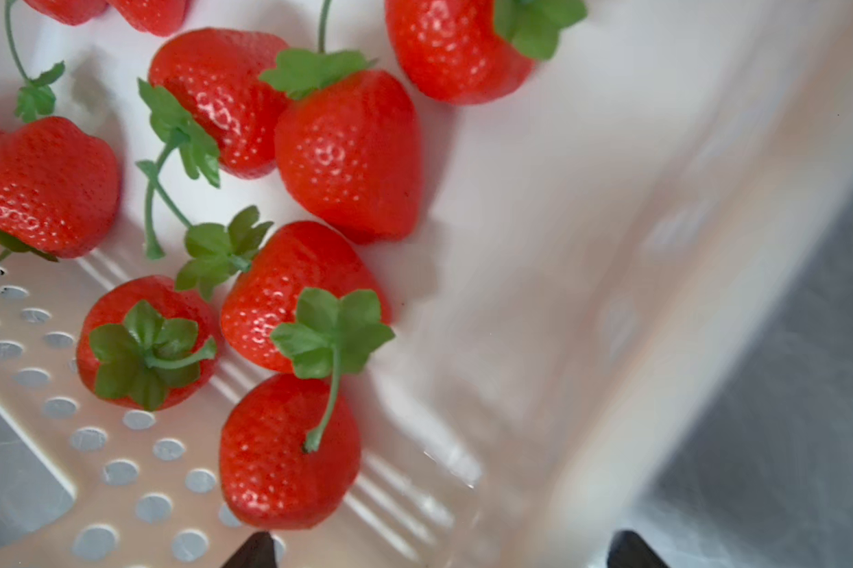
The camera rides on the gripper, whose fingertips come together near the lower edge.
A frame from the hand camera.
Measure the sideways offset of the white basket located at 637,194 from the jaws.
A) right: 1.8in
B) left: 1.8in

A

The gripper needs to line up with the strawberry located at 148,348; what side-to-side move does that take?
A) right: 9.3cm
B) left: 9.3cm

B

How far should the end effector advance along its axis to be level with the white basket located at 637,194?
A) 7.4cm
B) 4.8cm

B

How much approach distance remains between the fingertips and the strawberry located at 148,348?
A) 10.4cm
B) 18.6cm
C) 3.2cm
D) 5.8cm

D

